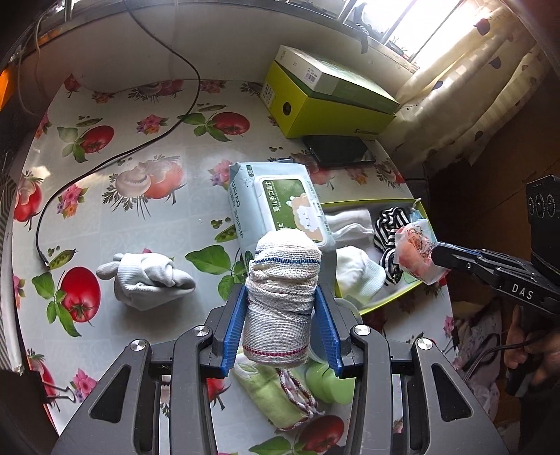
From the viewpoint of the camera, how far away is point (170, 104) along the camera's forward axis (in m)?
0.315

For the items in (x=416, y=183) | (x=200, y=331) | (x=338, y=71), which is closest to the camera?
(x=200, y=331)

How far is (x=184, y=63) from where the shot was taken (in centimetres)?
29.8

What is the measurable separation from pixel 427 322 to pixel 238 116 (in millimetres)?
528

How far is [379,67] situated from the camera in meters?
0.400

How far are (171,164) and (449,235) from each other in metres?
1.154

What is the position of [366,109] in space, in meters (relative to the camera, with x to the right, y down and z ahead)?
(0.173, -0.248, 0.347)

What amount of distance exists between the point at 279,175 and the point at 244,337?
0.599 feet

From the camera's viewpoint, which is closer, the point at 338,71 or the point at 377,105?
the point at 338,71

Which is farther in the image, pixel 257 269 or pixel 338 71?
pixel 338 71

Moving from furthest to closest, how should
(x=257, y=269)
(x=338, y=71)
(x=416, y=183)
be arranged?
1. (x=416, y=183)
2. (x=338, y=71)
3. (x=257, y=269)

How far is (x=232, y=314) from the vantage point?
0.092m

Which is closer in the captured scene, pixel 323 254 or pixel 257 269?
pixel 257 269

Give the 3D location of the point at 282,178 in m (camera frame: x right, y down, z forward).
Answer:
(0.004, -0.064, 0.240)

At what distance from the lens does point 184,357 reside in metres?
0.063

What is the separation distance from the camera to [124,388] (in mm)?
45

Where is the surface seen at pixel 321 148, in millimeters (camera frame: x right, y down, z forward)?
(80, -161, 373)

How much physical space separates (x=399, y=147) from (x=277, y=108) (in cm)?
39.5

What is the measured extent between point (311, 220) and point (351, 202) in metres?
0.114

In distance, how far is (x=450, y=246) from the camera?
5.82 inches

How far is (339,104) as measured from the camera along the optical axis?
0.314 metres

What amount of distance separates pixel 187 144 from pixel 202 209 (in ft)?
0.397

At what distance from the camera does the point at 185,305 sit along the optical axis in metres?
0.212
